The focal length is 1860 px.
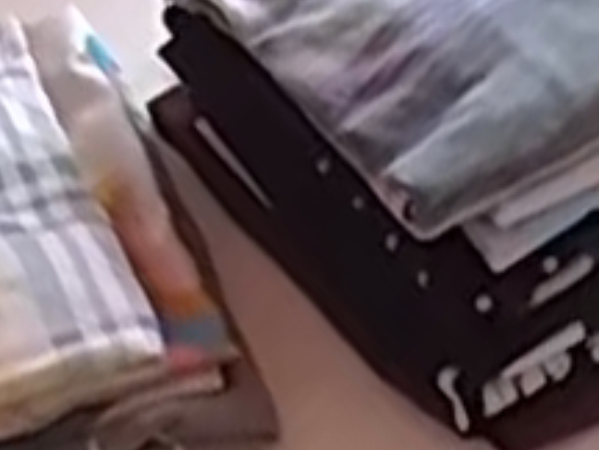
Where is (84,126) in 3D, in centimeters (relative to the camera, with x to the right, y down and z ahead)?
(-9.0, -4.1, 77.9)

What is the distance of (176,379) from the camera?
674 mm

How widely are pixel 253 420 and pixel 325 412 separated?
3.7cm

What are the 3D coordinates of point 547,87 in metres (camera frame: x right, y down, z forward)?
(0.082, -0.045, 0.613)

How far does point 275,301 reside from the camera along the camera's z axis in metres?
0.754

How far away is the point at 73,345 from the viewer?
2.112ft

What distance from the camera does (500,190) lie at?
0.610 metres

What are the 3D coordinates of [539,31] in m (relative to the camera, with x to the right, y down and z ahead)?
(0.081, -0.065, 0.632)

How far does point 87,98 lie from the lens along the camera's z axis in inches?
30.98

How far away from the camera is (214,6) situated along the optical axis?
2.291 ft

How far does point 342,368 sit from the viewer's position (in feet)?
2.379

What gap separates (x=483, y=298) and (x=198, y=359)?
0.362ft

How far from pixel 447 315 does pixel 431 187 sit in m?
0.064

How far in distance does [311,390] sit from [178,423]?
0.205 feet

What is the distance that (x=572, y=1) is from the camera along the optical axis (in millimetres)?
637

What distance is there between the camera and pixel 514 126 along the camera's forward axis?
606 mm

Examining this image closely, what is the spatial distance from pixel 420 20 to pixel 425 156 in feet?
0.218

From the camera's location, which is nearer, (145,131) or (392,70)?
(392,70)

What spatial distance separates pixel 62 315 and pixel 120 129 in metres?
0.150
